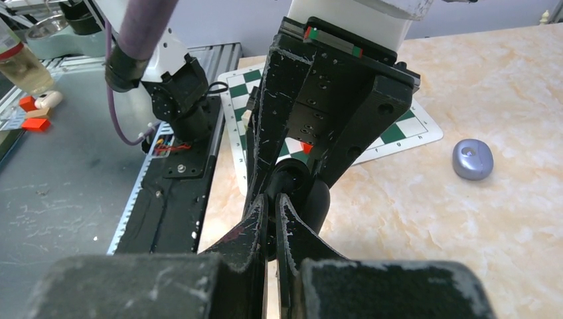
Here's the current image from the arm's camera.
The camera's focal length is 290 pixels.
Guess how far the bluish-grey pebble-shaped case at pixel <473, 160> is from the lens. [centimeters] 38.9
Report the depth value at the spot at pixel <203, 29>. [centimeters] 69.9
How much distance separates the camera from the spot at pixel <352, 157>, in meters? 0.167
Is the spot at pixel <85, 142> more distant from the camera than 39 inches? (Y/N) N
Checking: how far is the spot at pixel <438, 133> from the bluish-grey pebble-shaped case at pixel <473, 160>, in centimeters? 8.0
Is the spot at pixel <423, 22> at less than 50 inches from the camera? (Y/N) Y
